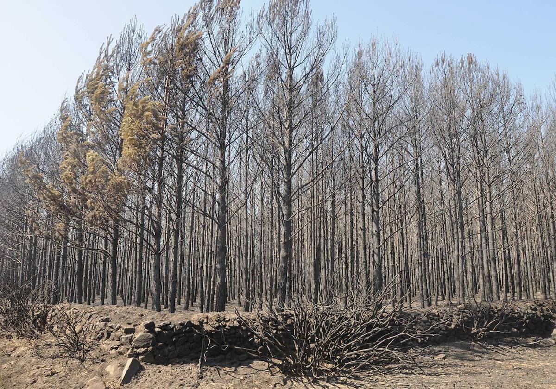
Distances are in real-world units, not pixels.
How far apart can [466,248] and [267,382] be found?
13161 millimetres

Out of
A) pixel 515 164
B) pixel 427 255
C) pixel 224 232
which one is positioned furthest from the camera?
pixel 427 255

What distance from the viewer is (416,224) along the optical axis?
60.7 feet

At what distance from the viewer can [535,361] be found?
7473mm

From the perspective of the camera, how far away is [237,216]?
18.7m

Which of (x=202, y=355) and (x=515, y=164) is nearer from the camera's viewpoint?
(x=202, y=355)

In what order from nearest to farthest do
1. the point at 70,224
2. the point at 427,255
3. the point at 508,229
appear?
the point at 70,224
the point at 427,255
the point at 508,229

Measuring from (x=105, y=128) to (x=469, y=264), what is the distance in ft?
50.4

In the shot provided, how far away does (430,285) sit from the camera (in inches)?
634

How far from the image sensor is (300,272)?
15.5 m

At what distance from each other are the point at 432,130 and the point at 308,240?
8.75m

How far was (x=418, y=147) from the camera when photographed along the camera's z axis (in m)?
12.5

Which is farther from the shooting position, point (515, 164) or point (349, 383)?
point (515, 164)

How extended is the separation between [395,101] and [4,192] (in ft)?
71.4

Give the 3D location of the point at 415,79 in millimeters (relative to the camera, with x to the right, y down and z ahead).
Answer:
(4624, -3860, 11797)

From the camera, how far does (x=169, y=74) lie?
30.6 ft

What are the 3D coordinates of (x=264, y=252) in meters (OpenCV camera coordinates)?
(-0.71, 3.09, 18.80)

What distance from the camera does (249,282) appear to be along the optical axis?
18219 mm

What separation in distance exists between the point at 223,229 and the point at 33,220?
762 centimetres

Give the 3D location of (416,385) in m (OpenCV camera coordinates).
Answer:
(2.28, 3.13, 5.76)

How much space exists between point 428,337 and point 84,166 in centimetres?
1086

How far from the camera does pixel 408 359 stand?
696 cm
